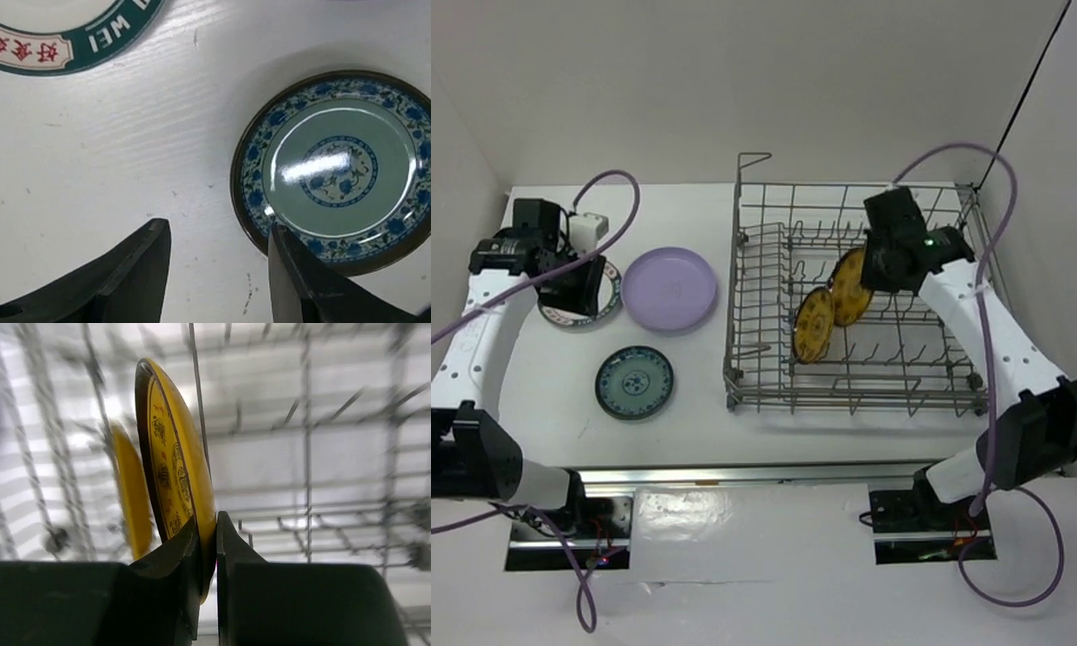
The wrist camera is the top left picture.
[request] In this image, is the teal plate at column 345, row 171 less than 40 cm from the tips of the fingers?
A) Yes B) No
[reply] A)
